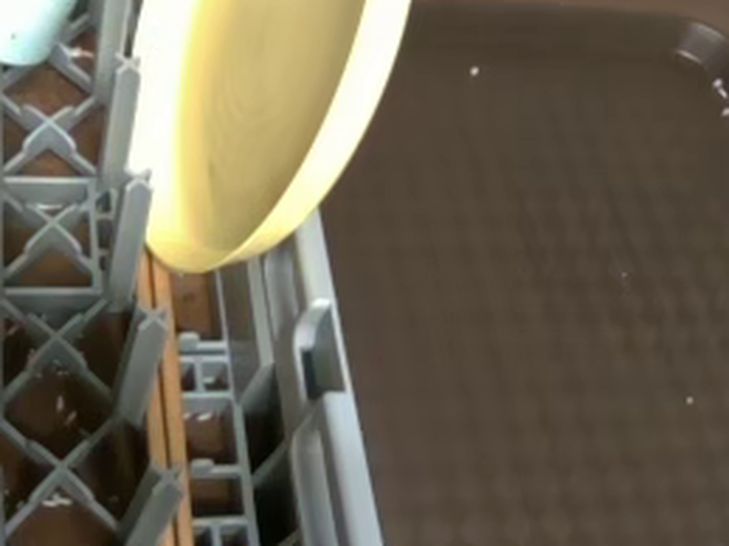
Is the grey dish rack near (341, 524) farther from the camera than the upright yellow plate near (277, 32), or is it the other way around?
The upright yellow plate
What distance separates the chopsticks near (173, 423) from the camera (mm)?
339 mm
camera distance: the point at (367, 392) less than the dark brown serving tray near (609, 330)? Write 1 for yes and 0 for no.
1
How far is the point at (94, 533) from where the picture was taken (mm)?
326 mm
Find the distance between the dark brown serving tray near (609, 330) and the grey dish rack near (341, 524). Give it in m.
0.231 m
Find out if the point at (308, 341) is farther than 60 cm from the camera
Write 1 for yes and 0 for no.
0
